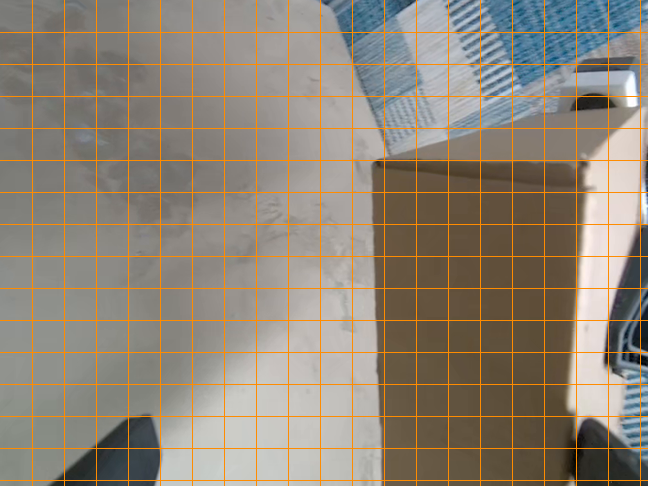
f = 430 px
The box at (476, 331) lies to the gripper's right.
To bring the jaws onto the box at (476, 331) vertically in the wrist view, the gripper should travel 1.5 cm up.
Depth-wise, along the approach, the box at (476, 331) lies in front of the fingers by 1.6 cm.
